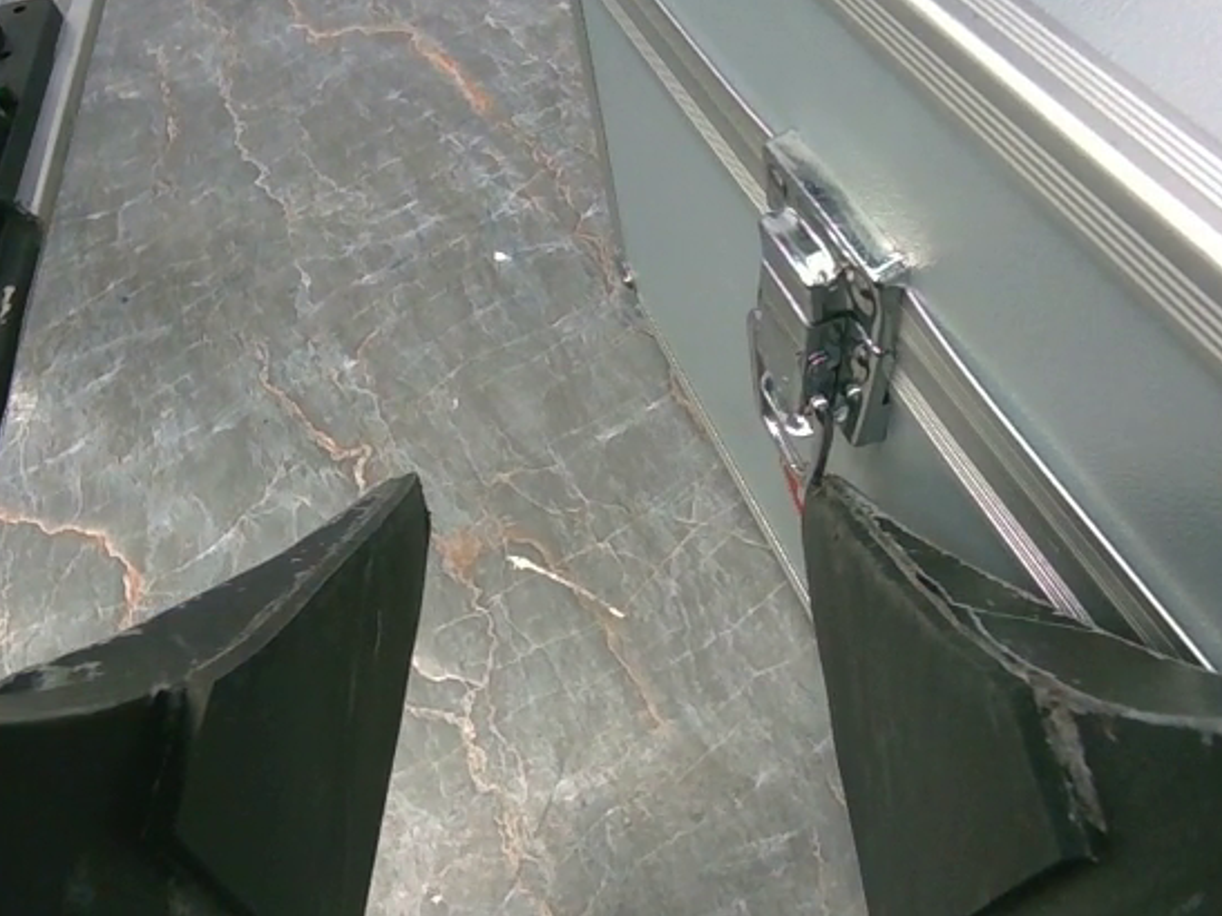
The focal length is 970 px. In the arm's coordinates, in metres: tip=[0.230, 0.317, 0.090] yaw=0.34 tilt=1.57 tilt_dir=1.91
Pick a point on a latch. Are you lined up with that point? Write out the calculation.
Latch: at (820, 325)
Spot straight below the gripper: (653, 697)
Gap right in the image ≈ 0.031 m
Gap up in the image ≈ 0.006 m
Image right, in the arm's axes = (cos(yaw), sin(yaw)) = (cos(0.34), sin(0.34)) = (0.943, 0.333)
Image up, in the arm's axes = (-sin(yaw), cos(yaw)) = (-0.333, 0.943)
Move = gap right × image right + gap up × image up = 0.031 × (0.943, 0.333) + 0.006 × (-0.333, 0.943) = (0.027, 0.016) m
Goal = tip + move = (0.230, 0.317) + (0.027, 0.016) = (0.257, 0.333) m
Distance to move = √(0.027² + 0.016²) = 0.031 m
Lined up (within 0.02 m)? 0.031 ≥ 0.02, so no
